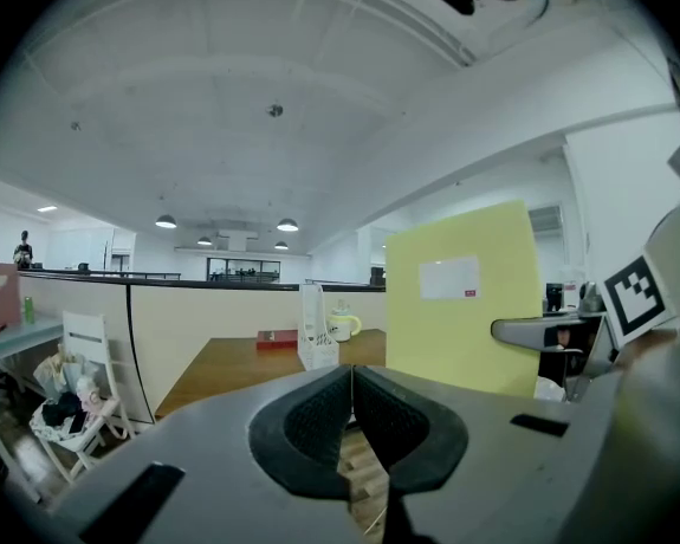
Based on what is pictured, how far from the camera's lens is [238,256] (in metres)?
5.904

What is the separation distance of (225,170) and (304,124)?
2.199m

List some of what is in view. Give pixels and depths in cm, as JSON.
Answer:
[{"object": "folder", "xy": [462, 293], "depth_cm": 19.3}, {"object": "file holder", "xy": [316, 334], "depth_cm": 69.1}]

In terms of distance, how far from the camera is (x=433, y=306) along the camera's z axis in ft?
0.699

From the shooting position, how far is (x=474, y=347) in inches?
6.85

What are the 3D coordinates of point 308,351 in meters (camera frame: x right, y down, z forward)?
(-0.109, 0.268, 0.563)

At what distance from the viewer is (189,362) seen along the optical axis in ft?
2.335

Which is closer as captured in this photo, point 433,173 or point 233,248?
point 433,173

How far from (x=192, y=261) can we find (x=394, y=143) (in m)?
7.313

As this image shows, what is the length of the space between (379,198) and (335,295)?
7.208ft

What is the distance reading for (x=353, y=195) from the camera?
11.212 ft

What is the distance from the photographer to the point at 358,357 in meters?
0.704

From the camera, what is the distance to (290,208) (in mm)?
5118

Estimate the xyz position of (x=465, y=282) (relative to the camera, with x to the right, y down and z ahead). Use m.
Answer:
(0.155, 0.011, 0.193)

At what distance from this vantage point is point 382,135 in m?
2.525

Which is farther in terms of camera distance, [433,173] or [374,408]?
[433,173]

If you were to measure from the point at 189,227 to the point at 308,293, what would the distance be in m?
7.143

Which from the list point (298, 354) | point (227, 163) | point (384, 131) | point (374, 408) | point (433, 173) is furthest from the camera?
point (227, 163)
